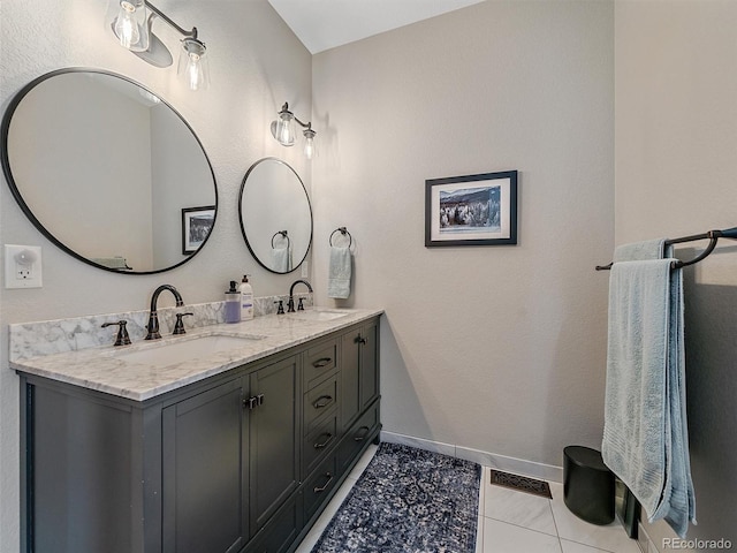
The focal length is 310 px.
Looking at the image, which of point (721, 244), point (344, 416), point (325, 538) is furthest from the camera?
point (344, 416)

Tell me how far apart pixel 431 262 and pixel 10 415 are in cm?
192

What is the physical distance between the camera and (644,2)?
1348 millimetres

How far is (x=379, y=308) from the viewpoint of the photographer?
219 cm

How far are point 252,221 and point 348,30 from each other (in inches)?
60.7

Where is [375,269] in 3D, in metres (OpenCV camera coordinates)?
(0.05, -0.05, 2.20)

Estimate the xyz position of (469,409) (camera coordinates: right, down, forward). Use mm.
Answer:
(643, 849, 1976)

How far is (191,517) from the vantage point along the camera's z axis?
0.84m

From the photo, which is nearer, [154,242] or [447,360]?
[154,242]

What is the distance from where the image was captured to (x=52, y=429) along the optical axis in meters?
0.88

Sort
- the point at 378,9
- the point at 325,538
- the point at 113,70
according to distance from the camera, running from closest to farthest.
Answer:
the point at 113,70 → the point at 325,538 → the point at 378,9

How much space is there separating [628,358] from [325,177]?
2.07 meters

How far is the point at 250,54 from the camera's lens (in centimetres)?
183

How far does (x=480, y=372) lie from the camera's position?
194 centimetres

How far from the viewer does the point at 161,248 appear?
4.39 ft

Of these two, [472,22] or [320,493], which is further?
[472,22]

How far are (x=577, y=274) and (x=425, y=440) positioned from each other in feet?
4.61

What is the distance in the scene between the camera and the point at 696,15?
1.02 m

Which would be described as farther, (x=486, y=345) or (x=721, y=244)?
(x=486, y=345)

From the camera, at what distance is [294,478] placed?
1.25 m

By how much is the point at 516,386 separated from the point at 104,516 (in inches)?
74.7

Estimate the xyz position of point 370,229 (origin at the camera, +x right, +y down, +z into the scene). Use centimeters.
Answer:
(1, -33, 221)

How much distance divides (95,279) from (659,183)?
2.19 meters
